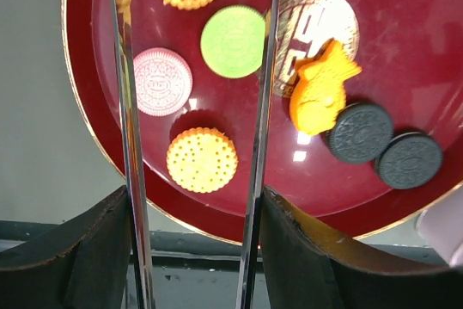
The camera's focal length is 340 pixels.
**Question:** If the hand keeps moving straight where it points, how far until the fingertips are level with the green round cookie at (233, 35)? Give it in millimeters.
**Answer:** roughly 109 mm

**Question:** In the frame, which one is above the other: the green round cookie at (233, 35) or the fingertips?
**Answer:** the green round cookie at (233, 35)

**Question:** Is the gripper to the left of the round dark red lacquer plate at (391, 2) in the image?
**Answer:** yes

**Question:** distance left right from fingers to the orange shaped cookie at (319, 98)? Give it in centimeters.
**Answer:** right 8 cm

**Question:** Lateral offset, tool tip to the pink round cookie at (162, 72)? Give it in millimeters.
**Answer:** left 22 mm

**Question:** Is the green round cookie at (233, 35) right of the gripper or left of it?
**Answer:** right

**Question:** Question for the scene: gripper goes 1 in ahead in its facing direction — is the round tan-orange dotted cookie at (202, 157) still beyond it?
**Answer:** yes

